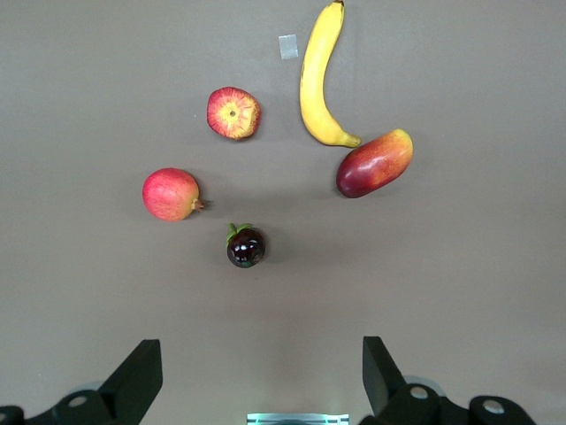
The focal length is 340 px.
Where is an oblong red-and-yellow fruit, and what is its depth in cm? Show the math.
Position in the image: (374, 164)
Opposite edges: (337, 183), (412, 145)
Span in the image = √((412 − 337)² + (183 − 145)²) = 84 px
Physical span ≈ 11.4 cm
Depth = focal length × physical span ÷ span in the image = 340 × 11.4 ÷ 84 = 46.1 cm
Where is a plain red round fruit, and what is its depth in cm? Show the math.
Position in the image: (171, 194)
Opposite edges: (144, 203), (198, 185)
Span in the image = √((198 − 144)² + (203 − 185)²) = 57 px
Physical span ≈ 7.9 cm
Depth = focal length × physical span ÷ span in the image = 340 × 7.9 ÷ 57 = 47.1 cm
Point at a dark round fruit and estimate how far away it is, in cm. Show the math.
Position in the image: (245, 247)
Opposite edges: (228, 257), (264, 239)
Span in the image = √((264 − 228)² + (257 − 239)²) = 40 px
Physical span ≈ 6.1 cm
Depth = focal length × physical span ÷ span in the image = 340 × 6.1 ÷ 40 = 51.9 cm
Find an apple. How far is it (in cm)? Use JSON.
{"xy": [233, 112], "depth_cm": 44.3}
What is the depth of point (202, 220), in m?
0.549
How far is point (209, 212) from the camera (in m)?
0.545
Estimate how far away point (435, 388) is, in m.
0.629
